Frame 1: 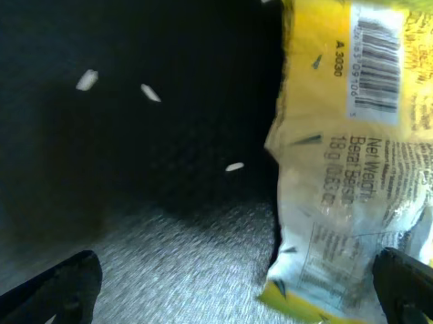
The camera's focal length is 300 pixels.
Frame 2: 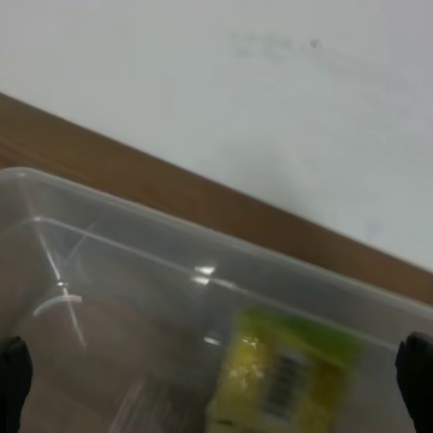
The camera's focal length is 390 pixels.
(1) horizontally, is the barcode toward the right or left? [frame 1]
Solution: Right.
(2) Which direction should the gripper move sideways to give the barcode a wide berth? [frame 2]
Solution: Left.
